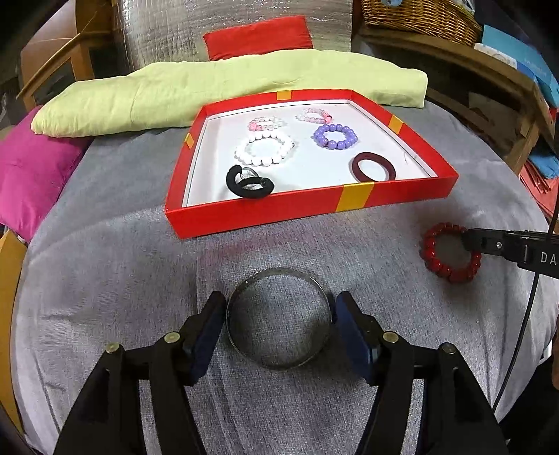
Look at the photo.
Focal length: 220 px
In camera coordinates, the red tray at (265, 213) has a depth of 14.8 centimetres.
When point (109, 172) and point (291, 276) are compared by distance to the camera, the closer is point (291, 276).
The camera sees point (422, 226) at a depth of 15.0 centimetres.
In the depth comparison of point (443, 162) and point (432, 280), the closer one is point (432, 280).
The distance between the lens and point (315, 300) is 12.3 centimetres.
